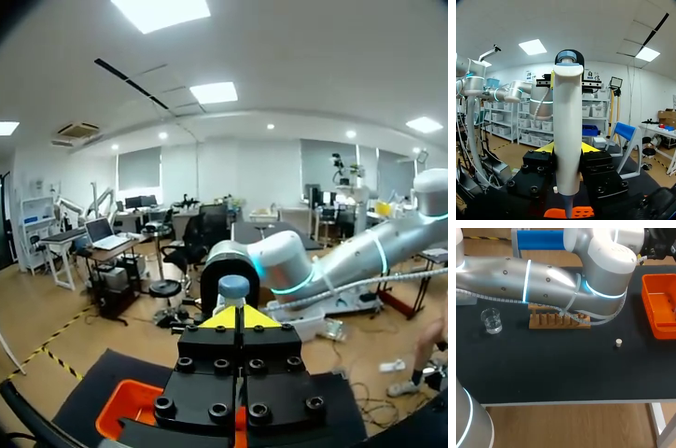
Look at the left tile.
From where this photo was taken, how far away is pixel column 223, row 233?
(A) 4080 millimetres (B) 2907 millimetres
B
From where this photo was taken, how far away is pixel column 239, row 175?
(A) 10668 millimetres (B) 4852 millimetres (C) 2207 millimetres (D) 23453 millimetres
B
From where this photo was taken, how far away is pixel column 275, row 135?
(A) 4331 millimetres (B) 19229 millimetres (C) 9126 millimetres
A
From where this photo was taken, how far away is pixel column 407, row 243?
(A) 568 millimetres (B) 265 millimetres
B
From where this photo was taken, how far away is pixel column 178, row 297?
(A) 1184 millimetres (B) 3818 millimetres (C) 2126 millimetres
C
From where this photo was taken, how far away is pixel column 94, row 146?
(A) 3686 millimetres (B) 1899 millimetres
A
